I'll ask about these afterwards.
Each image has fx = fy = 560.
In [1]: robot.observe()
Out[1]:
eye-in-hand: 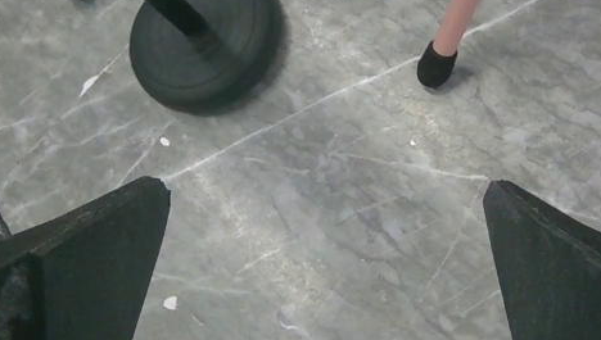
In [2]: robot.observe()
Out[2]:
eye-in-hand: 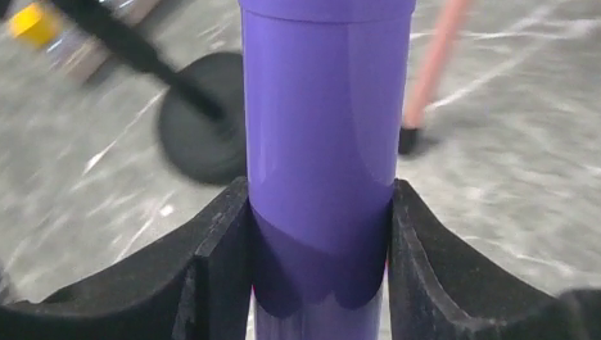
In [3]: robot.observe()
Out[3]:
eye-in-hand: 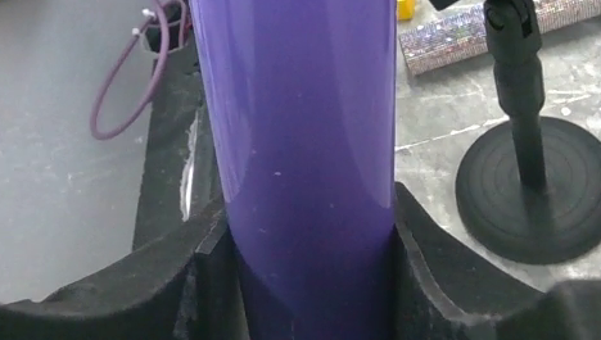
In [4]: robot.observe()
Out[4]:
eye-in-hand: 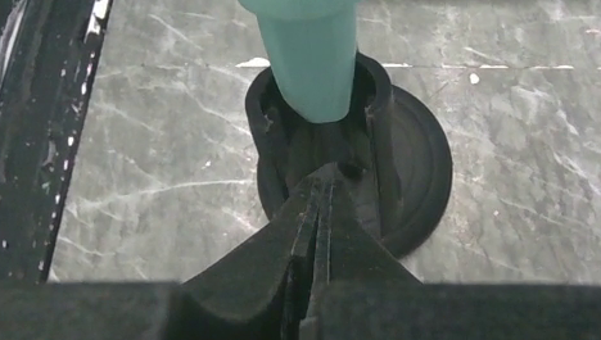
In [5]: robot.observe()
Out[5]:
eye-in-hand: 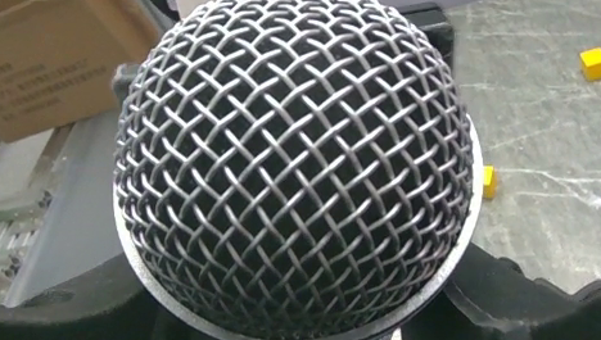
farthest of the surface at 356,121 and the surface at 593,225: the surface at 593,225
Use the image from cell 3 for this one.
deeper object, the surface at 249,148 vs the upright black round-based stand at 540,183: the upright black round-based stand at 540,183
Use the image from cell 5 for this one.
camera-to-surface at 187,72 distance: 3 inches
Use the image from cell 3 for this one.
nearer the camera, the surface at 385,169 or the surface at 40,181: the surface at 385,169
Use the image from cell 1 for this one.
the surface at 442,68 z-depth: 12 inches
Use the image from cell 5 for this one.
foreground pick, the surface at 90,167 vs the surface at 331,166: the surface at 331,166
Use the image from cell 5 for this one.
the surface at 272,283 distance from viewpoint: 3 inches
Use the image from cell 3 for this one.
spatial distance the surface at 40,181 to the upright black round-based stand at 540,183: 19 inches
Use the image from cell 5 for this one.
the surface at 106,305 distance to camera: 3 inches
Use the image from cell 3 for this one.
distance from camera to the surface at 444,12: 20 inches
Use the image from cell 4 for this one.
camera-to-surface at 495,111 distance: 13 inches
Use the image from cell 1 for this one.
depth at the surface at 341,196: 13 inches
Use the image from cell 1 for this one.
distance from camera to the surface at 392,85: 13 inches
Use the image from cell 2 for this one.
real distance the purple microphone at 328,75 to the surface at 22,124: 19 inches
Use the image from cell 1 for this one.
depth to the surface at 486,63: 12 inches
